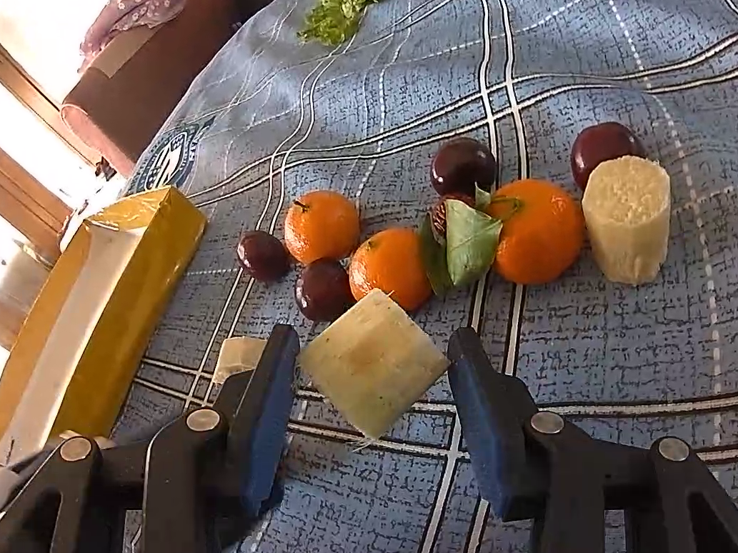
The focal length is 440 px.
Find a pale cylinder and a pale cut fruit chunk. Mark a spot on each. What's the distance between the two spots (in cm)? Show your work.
Pale cylinder: at (627, 216), depth ≈ 11.1 cm
Pale cut fruit chunk: at (374, 377), depth ≈ 11.0 cm
Gap in the image plane ≈ 8.4 cm
Depth gap = 11.1 − 11.0 = 0.1 cm
Total distance = √(gap in the image plane² + depth gap²) = √(8.4² + 0.1²) = 8.4 cm
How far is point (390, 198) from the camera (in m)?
0.218
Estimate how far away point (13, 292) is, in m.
2.322
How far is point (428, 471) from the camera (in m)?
0.129
